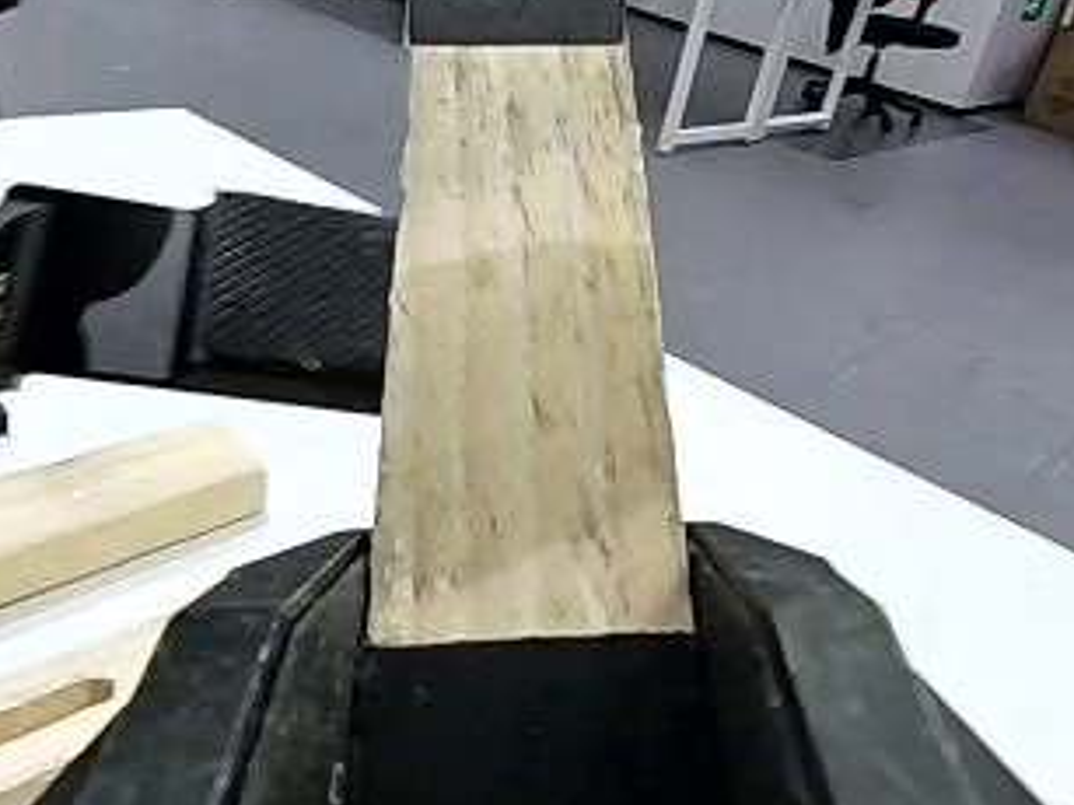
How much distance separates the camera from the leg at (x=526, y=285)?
Around 0.109 m.
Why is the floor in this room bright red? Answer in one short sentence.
The floor isn't red; it's grey.
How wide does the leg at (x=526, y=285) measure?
Around 0.028 m.
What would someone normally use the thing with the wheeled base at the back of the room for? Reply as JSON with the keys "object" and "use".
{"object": "office chair", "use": "sitting on, usually at a desk"}
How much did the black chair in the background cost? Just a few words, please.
Can't tell from the photo
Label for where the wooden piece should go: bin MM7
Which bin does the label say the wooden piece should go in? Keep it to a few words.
Bin MM7
